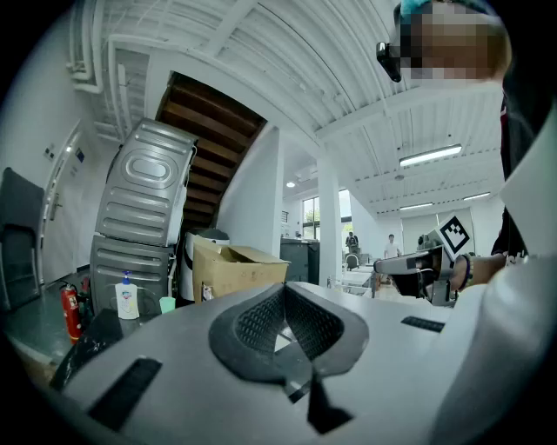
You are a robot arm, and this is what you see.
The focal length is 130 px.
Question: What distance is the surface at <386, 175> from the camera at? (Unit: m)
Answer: 2.582 metres.

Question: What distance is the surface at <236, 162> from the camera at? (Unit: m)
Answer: 1.779 metres.

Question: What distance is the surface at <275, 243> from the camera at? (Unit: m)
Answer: 1.216 metres.

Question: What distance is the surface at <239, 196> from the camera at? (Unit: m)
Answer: 1.910 metres.

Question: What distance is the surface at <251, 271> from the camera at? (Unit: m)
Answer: 0.741 metres.

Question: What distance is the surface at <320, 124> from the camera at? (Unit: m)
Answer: 1.636 metres.

